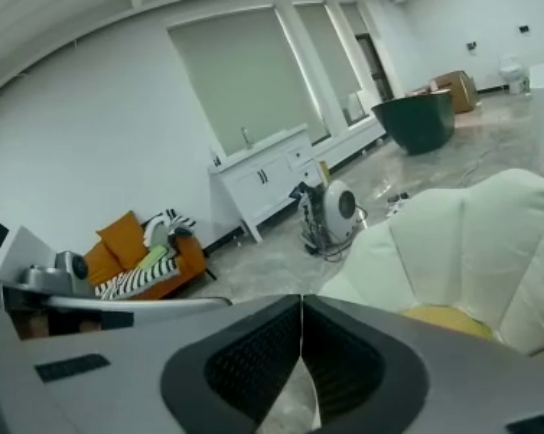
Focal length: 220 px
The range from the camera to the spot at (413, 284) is 0.582 metres.
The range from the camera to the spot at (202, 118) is 2.094 metres.
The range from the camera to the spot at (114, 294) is 1.495 metres.
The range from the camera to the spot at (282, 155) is 2.047 metres.
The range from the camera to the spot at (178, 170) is 2.112 metres.
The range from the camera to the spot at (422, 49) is 3.168 metres.
